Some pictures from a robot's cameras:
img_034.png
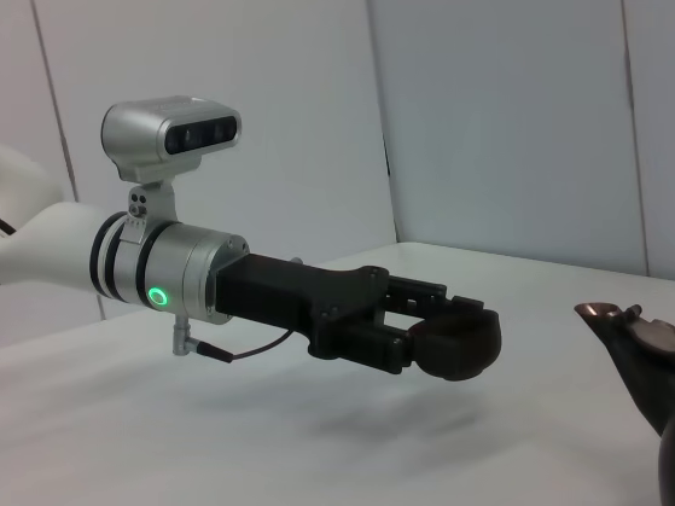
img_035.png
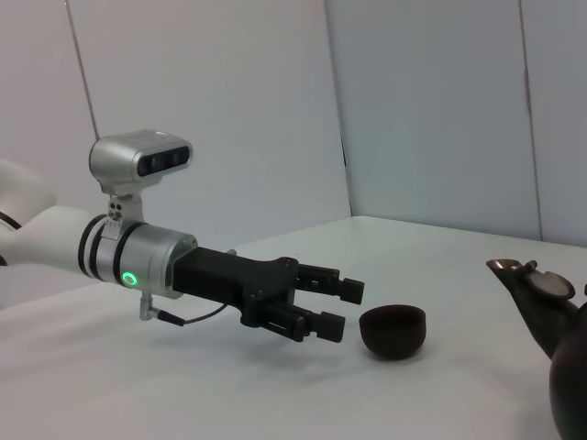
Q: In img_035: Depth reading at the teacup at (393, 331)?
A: 16.7 in.
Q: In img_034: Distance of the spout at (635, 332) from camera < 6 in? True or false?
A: False.
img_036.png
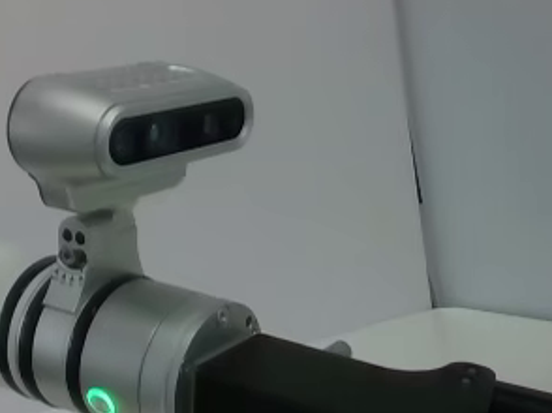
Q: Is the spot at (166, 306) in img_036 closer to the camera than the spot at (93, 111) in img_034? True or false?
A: True.
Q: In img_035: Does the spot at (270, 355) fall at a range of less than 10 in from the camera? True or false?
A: False.
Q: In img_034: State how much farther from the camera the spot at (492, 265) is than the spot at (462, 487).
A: 17.0 in.
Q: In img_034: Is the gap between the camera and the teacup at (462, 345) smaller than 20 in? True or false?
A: True.
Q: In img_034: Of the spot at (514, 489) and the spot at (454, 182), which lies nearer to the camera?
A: The spot at (514, 489).
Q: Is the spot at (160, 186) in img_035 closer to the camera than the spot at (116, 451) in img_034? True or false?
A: False.
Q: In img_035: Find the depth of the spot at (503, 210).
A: 28.4 in.
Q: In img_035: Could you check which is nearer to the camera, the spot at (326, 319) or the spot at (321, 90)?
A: The spot at (326, 319).
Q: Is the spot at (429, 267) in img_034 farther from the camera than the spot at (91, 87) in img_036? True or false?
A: True.
